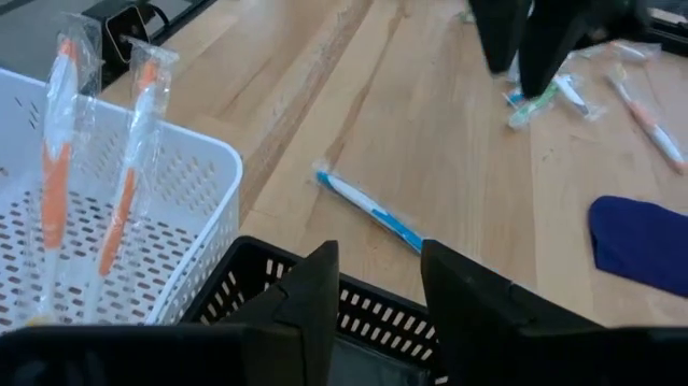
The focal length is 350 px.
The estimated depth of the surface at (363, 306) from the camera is 20.7 cm.
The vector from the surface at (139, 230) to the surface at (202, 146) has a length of 9.5 cm.
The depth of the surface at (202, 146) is 20.1 cm.
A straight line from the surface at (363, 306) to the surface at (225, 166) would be 11.6 cm long.
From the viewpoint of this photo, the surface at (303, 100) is 36.2 cm away.
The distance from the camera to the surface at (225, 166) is 20.3 cm.
